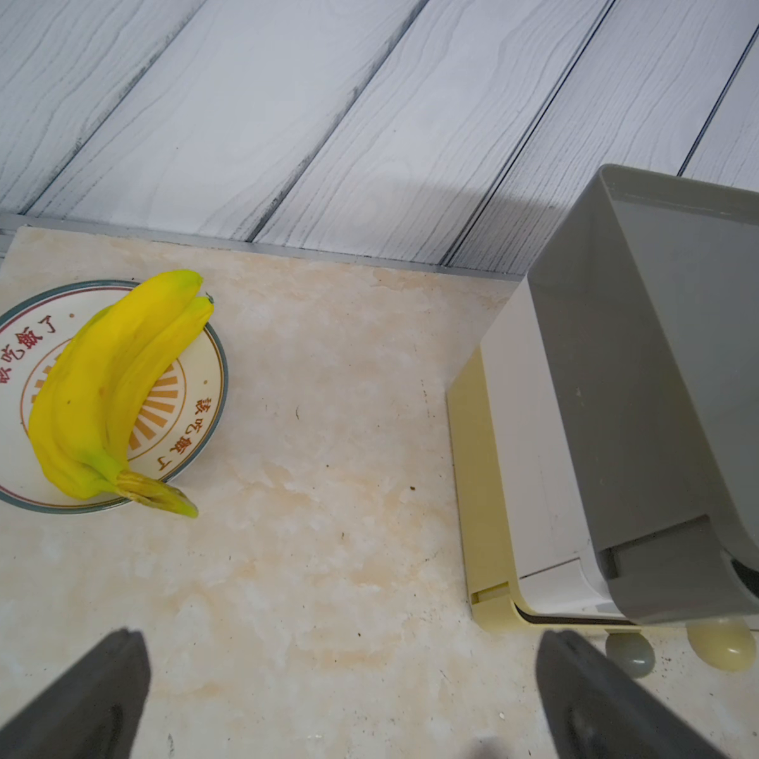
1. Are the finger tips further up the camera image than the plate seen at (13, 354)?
No
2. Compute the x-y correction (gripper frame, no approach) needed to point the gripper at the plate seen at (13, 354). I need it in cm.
Left: 25.6 cm; down: 3.5 cm
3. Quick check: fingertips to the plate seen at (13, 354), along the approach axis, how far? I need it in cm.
About 26.0 cm
